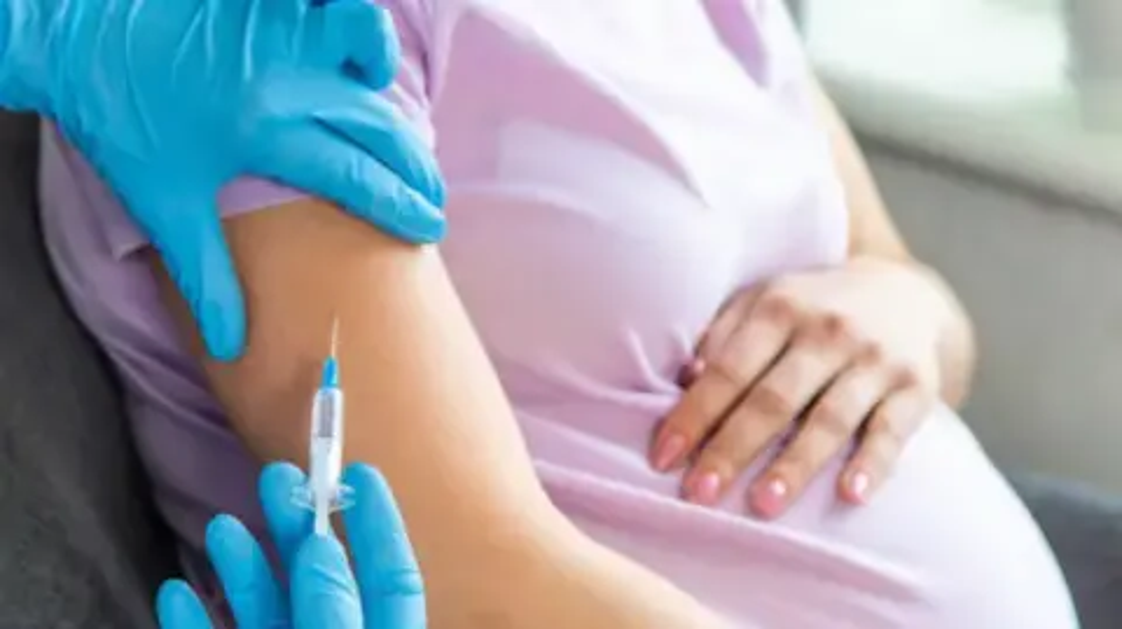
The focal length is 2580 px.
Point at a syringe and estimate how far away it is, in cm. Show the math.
Location: (326, 445)
Endpoints: (321, 534), (335, 319)
Apparent size = sqrt((335 - 321)^2 + (534 - 319)^2) = 215 px
Real size ≈ 10.5 cm
Distance = focal length * real size / apparent size = 2580 * 10.5 / 215 = 126.0 cm
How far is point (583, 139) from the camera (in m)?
1.453
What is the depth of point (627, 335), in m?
1.464
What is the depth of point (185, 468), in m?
1.468
